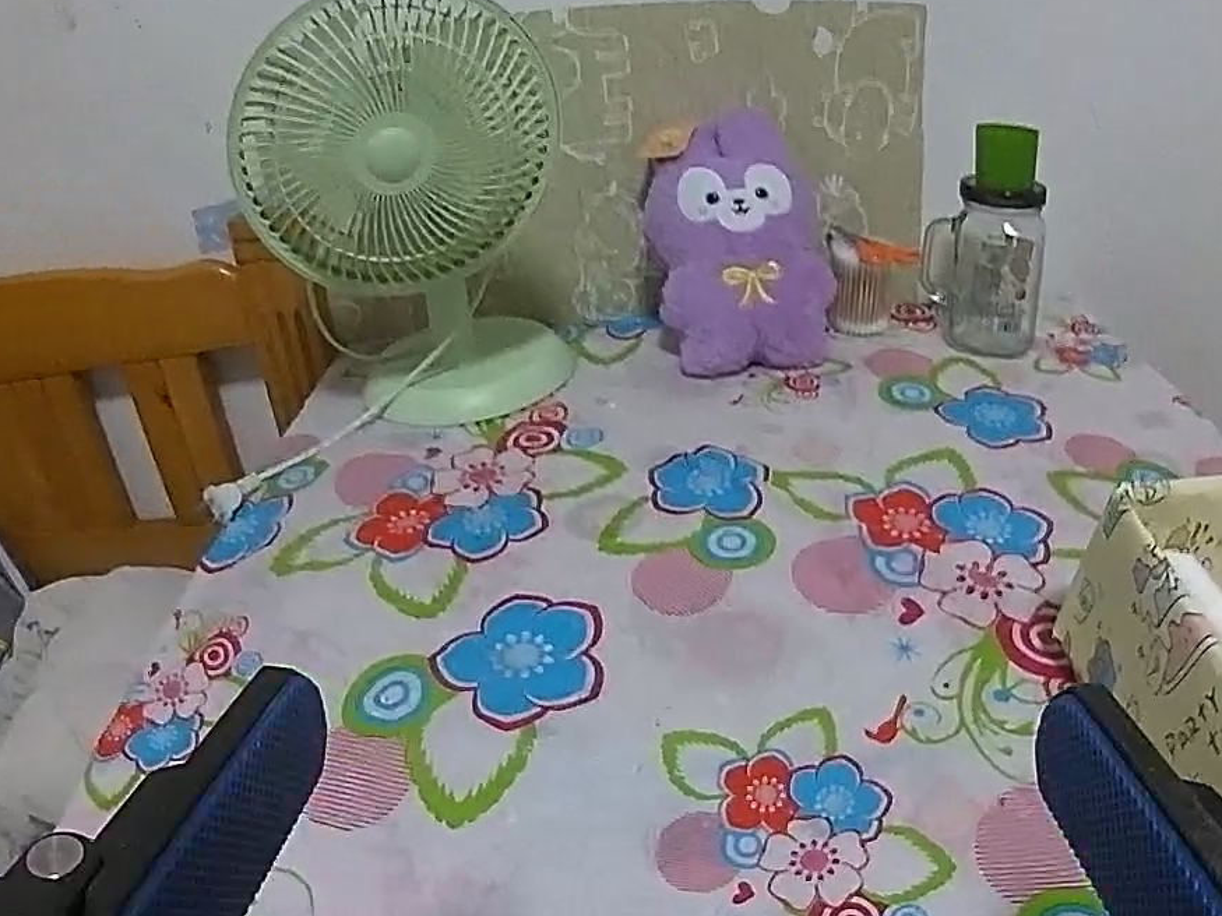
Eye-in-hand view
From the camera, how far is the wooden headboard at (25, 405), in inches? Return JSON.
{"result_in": 28.9}

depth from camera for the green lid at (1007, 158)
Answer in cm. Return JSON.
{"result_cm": 61.1}

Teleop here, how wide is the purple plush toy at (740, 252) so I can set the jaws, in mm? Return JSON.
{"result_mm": 139}

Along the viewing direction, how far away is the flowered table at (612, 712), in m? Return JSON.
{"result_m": 0.371}

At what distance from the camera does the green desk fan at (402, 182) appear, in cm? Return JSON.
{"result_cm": 49.5}

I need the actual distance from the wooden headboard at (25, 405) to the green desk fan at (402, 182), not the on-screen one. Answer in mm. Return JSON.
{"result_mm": 599}

